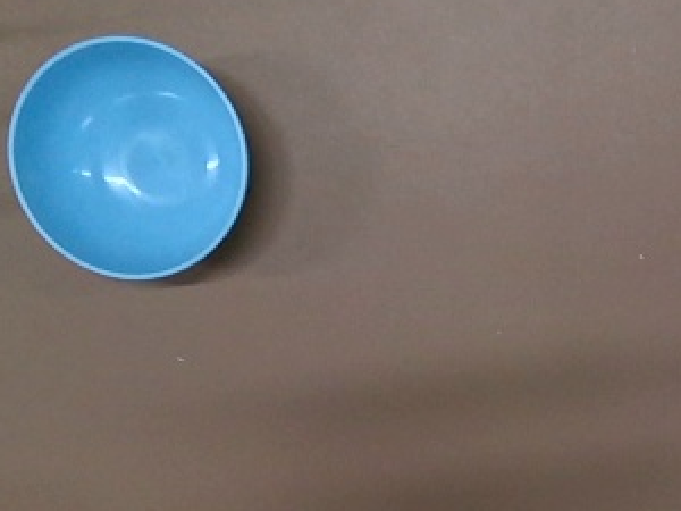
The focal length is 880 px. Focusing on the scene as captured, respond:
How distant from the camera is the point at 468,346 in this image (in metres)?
0.553

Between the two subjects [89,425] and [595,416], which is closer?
[595,416]

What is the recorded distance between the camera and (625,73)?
0.524 metres

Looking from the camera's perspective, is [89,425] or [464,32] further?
[89,425]

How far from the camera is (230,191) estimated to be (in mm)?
551

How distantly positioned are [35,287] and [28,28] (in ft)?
0.516

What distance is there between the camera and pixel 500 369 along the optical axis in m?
0.550

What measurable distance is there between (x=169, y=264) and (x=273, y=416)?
0.117 m

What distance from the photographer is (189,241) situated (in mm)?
556

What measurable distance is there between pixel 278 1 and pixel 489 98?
13.9 cm

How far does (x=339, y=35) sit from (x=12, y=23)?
0.648 feet

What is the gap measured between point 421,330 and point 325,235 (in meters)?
0.084

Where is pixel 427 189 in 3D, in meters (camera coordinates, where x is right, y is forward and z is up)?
(0.055, 0.550, 0.040)

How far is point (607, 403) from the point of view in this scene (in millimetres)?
540

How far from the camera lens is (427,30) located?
1.782ft

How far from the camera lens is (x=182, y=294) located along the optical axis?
582 mm

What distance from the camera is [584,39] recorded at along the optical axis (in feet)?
1.730

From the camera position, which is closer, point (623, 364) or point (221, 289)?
point (623, 364)

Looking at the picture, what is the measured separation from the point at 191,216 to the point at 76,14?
0.455ft

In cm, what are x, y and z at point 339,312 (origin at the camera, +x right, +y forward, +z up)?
(0.0, 56.5, -3.6)

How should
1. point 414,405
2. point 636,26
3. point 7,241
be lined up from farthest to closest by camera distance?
point 7,241 > point 414,405 > point 636,26

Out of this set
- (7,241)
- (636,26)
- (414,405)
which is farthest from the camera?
(7,241)

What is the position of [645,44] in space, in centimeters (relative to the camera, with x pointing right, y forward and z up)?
(18.3, 52.1, 12.8)
